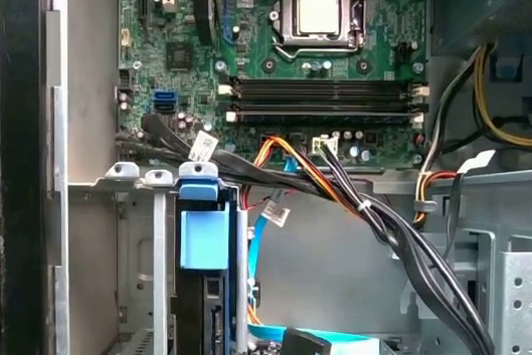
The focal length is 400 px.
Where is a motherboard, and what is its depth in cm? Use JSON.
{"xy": [306, 55], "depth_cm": 31.2}
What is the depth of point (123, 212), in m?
0.33
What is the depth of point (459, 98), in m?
0.32
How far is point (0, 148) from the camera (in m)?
0.16
